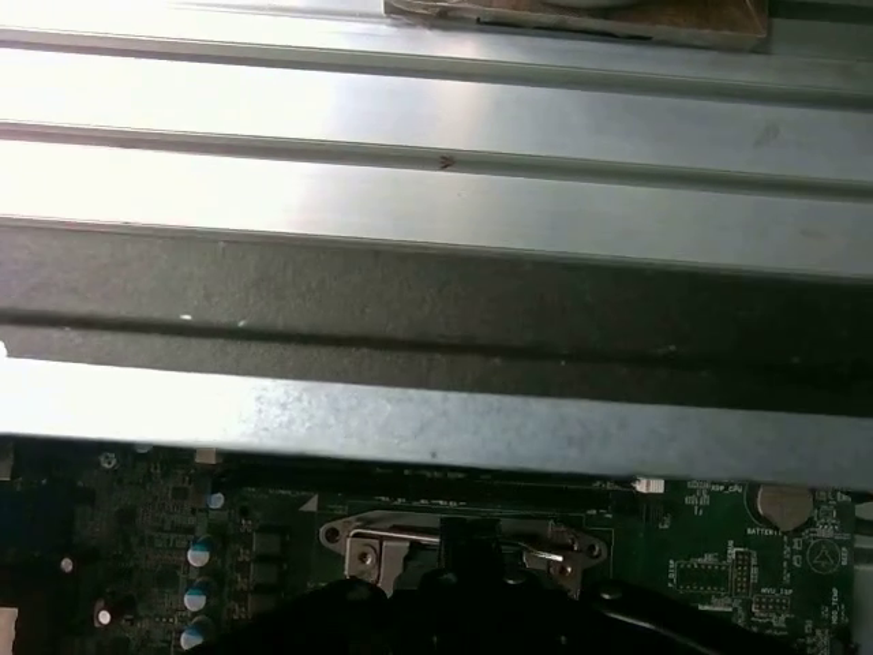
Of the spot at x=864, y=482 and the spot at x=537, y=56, the spot at x=864, y=482 is higher.
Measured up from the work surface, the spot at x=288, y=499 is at 0.8 inches.
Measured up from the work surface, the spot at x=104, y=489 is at 0.8 inches.
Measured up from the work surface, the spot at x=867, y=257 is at 0.0 inches.
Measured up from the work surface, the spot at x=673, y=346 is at 6.8 inches.
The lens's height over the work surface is 8.6 inches.
